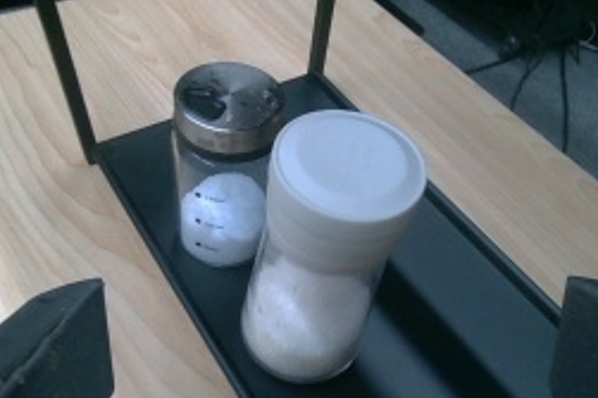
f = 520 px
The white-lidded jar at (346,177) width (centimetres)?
Just about 4.9 cm.
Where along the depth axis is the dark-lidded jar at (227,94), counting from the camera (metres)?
Roughly 0.251 m from the viewpoint.
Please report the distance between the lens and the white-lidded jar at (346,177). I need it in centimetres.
I'd estimate 18.1 cm.
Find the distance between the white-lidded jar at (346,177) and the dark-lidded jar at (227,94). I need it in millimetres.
Estimated: 100 mm.
